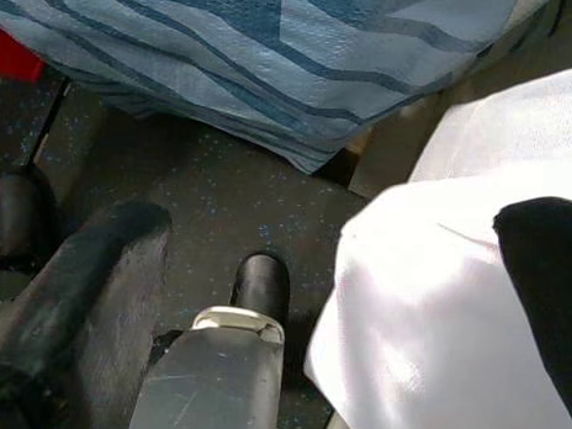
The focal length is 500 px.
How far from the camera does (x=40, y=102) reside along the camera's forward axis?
649 mm

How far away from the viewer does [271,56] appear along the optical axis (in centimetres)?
27.0

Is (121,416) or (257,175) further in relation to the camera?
(257,175)

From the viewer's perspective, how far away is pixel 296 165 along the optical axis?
0.608m

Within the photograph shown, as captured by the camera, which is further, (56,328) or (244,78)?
(244,78)

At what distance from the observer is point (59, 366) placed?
2.26 inches

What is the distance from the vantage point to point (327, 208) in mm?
666

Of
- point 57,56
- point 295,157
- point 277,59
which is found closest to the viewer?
point 277,59

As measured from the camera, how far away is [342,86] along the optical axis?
298mm

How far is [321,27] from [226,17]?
49mm

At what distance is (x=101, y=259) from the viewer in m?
0.068

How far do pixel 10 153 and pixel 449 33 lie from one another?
606 millimetres

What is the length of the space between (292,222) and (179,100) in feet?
0.982

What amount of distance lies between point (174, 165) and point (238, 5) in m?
0.444

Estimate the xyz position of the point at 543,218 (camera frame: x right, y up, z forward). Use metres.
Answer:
(0.046, -0.001, 0.091)

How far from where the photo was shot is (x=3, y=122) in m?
0.652

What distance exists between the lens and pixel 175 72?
1.143 feet

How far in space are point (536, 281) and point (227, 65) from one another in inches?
9.83

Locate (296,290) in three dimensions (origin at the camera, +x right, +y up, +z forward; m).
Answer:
(0.014, -0.103, 0.677)

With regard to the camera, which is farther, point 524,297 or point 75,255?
point 524,297

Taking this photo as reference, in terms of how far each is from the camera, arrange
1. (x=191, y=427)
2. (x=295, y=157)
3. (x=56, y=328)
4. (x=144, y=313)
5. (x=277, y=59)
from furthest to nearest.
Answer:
(x=295, y=157) > (x=277, y=59) > (x=191, y=427) > (x=144, y=313) > (x=56, y=328)

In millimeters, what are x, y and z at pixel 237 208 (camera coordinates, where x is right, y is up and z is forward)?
(-65, 8, 664)

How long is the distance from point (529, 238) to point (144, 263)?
69 mm
